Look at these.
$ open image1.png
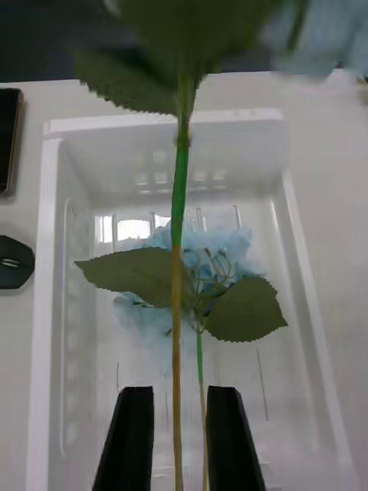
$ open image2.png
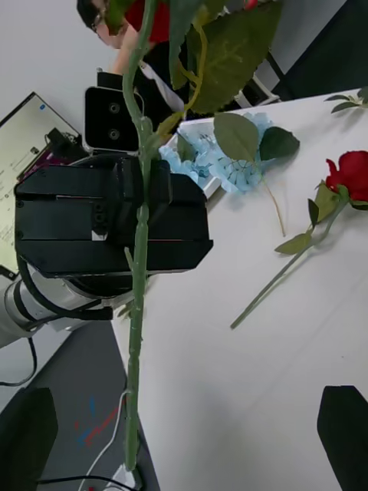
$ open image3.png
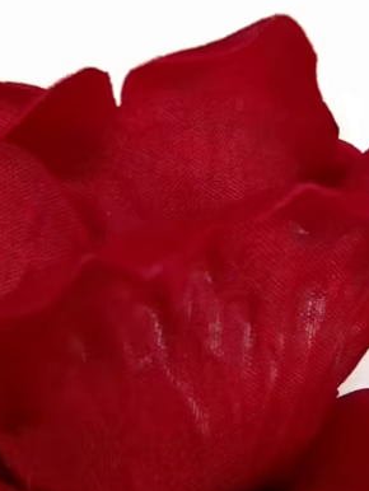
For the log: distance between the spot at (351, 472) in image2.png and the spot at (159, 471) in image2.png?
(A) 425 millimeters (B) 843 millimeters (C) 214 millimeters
A
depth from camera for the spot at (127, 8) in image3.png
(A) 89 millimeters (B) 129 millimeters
B
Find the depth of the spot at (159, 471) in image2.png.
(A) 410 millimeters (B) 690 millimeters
A
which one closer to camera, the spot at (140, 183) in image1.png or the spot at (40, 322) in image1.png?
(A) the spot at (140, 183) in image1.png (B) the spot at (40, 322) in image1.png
B
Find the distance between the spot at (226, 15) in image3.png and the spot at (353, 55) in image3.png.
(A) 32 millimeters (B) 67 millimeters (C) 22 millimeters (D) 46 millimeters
A
